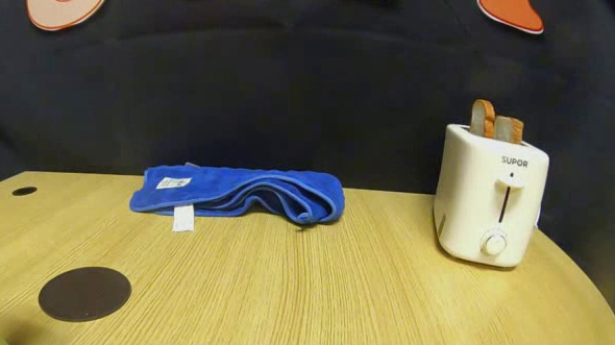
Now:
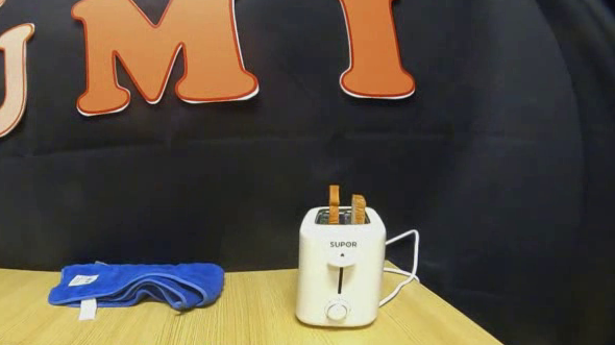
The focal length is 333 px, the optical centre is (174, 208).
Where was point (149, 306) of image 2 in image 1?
[260, 219]
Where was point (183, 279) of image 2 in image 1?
[307, 186]
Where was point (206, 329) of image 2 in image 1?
[338, 251]
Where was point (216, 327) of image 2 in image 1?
[348, 250]
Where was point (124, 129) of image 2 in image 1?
[234, 12]
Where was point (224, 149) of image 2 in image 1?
[357, 44]
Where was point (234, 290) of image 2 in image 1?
[356, 209]
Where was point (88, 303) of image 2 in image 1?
[183, 211]
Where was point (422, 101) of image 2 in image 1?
[551, 42]
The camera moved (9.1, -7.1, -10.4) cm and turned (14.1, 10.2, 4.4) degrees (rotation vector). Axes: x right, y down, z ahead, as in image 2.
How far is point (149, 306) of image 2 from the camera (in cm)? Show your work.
Match in image 1: (260, 219)
Lens distortion: too large to triangulate
Depth by eye: about 57.1 cm
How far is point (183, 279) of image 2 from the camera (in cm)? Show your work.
Match in image 1: (307, 186)
Lens distortion: too large to triangulate
Depth by eye: about 56.3 cm
